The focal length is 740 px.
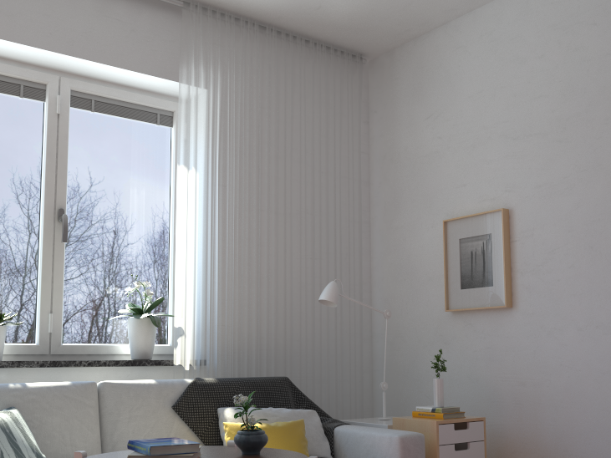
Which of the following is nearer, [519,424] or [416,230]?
[519,424]

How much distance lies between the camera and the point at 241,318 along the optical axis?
13.3 ft

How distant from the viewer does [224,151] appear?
13.6 feet

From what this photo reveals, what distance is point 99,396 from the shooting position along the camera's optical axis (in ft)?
10.9

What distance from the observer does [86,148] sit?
403 centimetres

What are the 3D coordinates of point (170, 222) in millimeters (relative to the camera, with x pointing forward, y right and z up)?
(4254, -771, 34)

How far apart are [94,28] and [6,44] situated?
1.48 feet

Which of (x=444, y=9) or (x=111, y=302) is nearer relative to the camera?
(x=111, y=302)

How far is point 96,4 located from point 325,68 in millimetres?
1421

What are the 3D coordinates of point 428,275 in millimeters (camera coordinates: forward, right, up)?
(4353, 726, -274)

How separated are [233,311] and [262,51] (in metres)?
1.54

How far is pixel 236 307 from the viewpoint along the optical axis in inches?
160

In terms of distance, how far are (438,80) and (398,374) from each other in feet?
5.85

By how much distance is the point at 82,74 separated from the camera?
4027 millimetres

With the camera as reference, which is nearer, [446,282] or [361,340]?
[446,282]

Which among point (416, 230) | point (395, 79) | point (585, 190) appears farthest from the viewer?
point (395, 79)

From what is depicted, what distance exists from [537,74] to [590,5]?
0.41 m

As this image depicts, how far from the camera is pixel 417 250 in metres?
4.45

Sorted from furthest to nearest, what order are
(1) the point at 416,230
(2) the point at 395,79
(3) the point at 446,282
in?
1. (2) the point at 395,79
2. (1) the point at 416,230
3. (3) the point at 446,282

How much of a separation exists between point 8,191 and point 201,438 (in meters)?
1.57

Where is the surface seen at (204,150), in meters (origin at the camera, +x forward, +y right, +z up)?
(4.09, -0.55, 0.43)

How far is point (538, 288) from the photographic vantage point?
372 centimetres

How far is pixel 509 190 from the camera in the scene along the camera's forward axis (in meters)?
3.94
